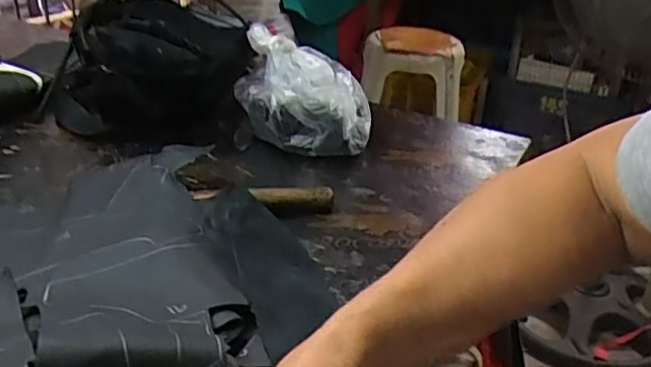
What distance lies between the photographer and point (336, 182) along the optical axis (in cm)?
66.0

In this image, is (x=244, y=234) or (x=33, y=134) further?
(x=33, y=134)

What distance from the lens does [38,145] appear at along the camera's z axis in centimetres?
74.0

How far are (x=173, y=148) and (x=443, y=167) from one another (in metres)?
0.296

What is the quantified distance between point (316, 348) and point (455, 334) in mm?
83

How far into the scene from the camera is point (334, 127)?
663mm

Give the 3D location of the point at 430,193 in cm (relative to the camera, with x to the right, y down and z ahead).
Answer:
(10.9, 1.0, 65.0)

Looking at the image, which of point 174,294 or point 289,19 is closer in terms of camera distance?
point 174,294

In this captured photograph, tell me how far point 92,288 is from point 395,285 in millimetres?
250

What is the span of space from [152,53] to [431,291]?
47.3 centimetres

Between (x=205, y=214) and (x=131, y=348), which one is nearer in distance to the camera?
(x=131, y=348)

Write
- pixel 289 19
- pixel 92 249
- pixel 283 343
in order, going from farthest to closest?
pixel 289 19, pixel 92 249, pixel 283 343

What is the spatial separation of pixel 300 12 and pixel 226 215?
2.083m

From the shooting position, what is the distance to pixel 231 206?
534 mm

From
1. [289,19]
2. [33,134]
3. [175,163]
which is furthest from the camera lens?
[289,19]

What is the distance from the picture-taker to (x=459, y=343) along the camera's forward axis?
13.68 inches

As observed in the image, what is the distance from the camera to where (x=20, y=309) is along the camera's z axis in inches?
17.48

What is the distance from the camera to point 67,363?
0.361m

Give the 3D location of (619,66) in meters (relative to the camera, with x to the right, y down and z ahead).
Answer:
(0.895, -0.357, 1.911)

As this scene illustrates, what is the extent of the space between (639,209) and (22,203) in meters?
0.533

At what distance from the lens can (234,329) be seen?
446 millimetres

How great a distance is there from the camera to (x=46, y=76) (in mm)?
865

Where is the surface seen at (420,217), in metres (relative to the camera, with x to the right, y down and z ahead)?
(0.091, 0.033, 0.604)
